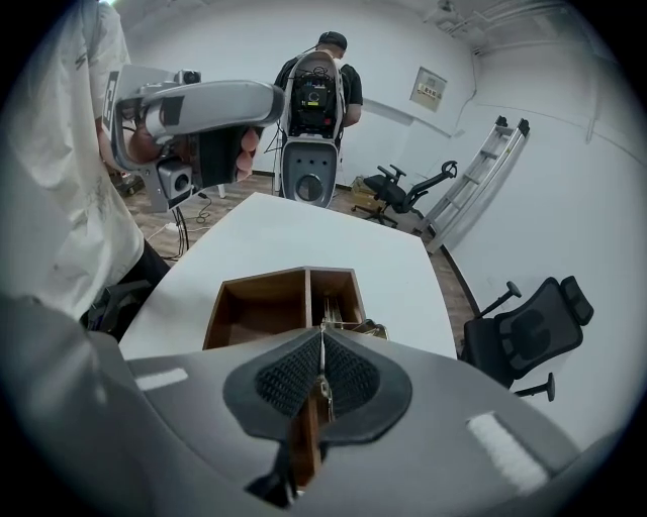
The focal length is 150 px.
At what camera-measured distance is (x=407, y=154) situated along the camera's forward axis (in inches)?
118.19

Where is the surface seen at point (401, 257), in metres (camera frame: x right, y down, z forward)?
(0.314, 0.008, 0.552)

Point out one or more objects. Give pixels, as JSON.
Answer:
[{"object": "person", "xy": [333, 41]}, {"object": "ladder", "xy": [475, 172]}]

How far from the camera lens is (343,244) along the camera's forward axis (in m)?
0.531

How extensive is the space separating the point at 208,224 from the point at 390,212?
12.002 feet

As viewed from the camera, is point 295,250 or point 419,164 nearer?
point 295,250

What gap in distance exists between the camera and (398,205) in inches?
88.46

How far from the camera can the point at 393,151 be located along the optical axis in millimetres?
3020

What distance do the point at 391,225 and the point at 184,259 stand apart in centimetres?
328.3

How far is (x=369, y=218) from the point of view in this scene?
2821 millimetres

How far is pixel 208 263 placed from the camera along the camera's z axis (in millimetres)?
373

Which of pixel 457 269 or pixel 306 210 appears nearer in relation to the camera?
pixel 306 210

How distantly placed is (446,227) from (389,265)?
2.487 meters

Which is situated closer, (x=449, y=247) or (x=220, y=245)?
(x=220, y=245)

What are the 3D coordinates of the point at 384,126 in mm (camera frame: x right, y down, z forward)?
(1416, -2899, 2647)

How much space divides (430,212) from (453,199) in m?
0.533

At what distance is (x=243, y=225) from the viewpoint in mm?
498

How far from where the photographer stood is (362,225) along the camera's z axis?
25.05 inches
